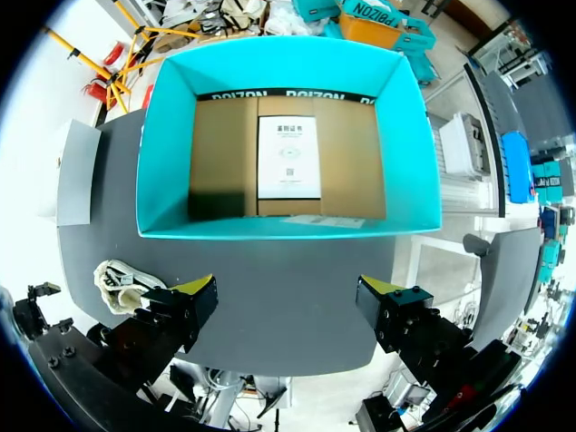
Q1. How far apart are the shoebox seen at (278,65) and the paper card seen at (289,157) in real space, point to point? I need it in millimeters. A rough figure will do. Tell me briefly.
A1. roughly 172 millimetres

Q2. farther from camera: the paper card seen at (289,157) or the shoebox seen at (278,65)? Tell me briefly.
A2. The paper card, it's more distant.

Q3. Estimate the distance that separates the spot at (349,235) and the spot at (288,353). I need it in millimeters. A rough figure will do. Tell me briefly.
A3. They're about 346 millimetres apart.

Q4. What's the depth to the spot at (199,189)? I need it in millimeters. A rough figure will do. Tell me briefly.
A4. That's 340 millimetres.

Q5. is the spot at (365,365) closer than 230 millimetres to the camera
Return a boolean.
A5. false

